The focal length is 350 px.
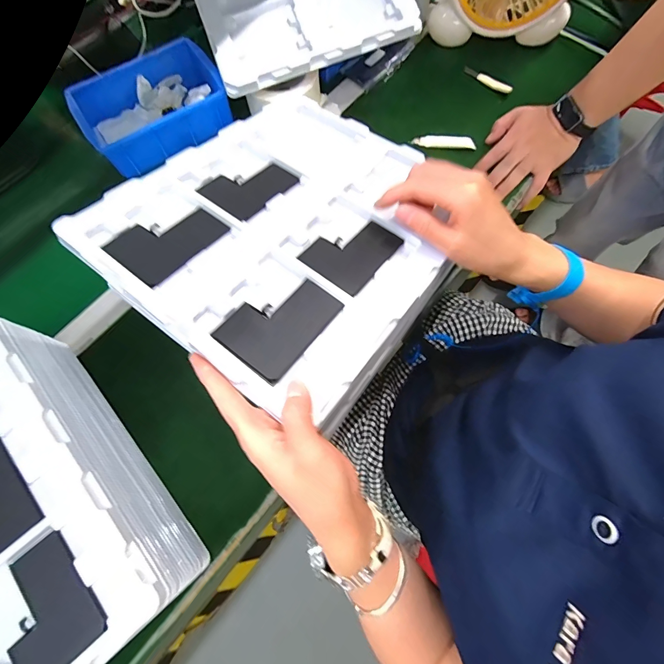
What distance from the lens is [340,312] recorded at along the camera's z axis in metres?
0.299

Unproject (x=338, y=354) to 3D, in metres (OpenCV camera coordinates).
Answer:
(0.005, 0.018, 0.281)

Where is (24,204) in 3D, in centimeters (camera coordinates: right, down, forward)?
(-49.1, -20.4, 56.7)

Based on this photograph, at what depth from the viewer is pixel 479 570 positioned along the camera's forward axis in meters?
0.238

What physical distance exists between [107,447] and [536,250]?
451 mm

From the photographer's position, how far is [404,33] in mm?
481

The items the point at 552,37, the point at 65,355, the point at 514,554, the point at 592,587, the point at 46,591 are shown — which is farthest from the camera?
the point at 552,37

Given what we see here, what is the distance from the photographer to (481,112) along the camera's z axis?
1.909ft

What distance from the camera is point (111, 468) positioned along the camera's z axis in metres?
0.333

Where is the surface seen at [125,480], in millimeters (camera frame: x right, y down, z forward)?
(-198, 143, 341)

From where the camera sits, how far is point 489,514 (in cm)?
24.7

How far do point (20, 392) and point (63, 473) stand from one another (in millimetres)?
87

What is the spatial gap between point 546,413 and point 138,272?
1.088ft

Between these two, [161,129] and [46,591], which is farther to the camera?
[161,129]

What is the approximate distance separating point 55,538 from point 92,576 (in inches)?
1.77

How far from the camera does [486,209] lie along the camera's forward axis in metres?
0.290

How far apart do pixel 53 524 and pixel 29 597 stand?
0.052m

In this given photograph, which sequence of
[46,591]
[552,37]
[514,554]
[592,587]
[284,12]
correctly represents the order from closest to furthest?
[592,587]
[514,554]
[46,591]
[284,12]
[552,37]

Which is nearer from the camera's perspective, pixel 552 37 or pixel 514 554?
pixel 514 554

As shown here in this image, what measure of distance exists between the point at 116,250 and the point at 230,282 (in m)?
0.104

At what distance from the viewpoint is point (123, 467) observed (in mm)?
353

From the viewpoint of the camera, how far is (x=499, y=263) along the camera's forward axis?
30.7cm

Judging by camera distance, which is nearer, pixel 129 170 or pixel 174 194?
pixel 174 194
